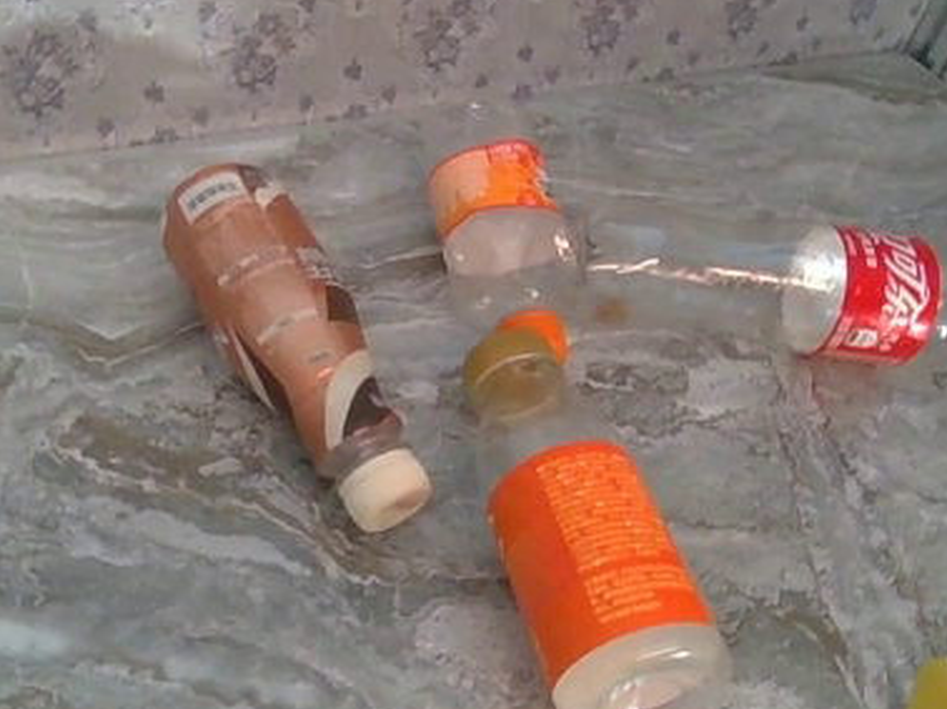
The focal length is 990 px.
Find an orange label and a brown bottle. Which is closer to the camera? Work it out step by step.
Orange label: at (592, 559), depth ~ 31.4 cm
Brown bottle: at (276, 306), depth ~ 38.2 cm
Depths: 31.4 < 38.2
Closer: orange label
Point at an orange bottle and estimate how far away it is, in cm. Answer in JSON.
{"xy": [627, 640], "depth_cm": 29.5}
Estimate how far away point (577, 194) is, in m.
0.548
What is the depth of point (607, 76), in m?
0.658
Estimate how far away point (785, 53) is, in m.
0.717
